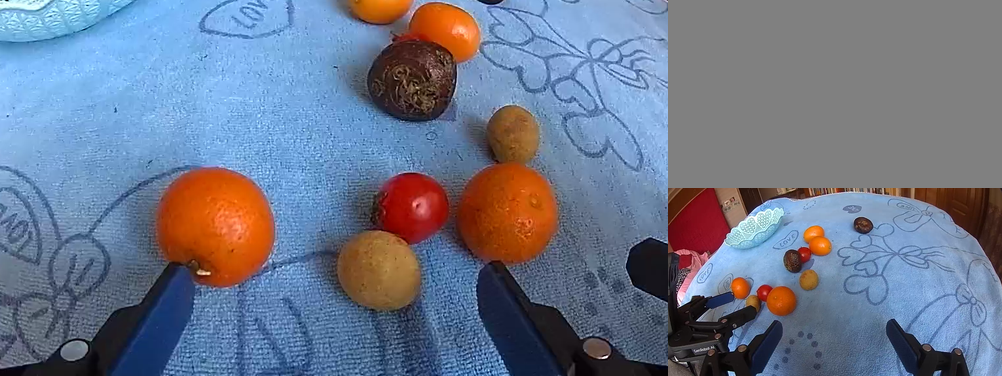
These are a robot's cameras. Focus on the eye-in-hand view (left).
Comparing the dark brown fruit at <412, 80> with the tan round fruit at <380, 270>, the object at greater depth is the dark brown fruit.
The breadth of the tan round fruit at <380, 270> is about 2.7 centimetres.
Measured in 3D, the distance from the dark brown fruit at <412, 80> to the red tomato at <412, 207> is 6.5 centimetres.
